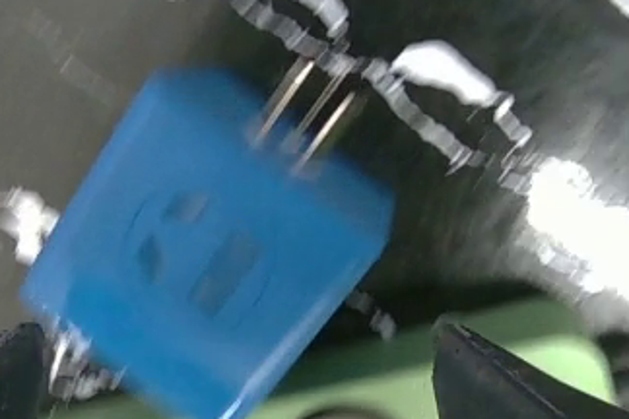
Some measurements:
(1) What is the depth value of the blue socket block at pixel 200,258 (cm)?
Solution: 15.6 cm
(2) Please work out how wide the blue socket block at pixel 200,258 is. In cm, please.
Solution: 5.8 cm
